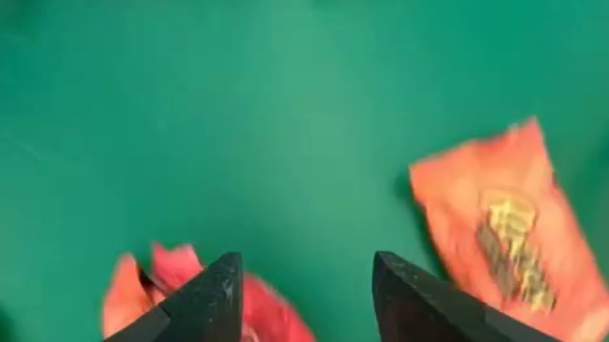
What about the red candy at (271, 340), within 10cm of the jaw tips? True or false?
Answer:
true
